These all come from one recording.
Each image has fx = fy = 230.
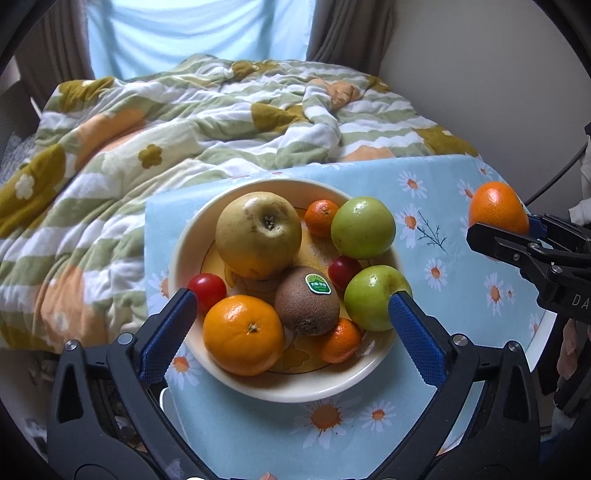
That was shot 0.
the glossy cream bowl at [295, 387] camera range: 14 cm
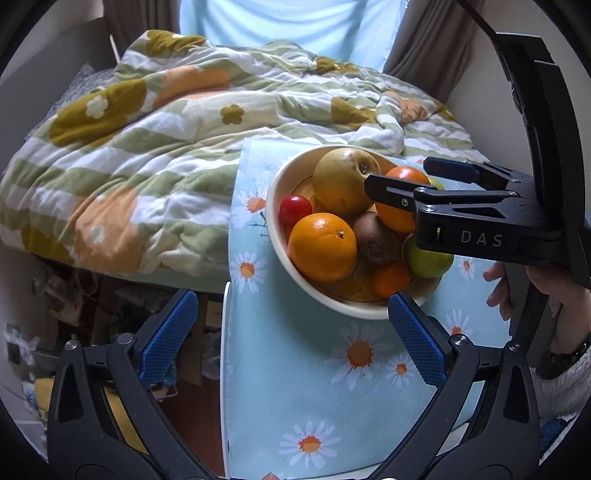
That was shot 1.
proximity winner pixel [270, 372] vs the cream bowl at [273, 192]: pixel [270, 372]
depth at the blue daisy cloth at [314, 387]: 16 cm
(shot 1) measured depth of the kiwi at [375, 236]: 18 cm
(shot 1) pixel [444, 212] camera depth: 9 cm
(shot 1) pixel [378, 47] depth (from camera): 106 cm
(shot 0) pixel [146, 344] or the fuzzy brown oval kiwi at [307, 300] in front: pixel [146, 344]
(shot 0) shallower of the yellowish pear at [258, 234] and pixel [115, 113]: the yellowish pear at [258, 234]
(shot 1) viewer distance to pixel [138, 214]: 40 cm
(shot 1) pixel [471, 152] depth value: 70 cm
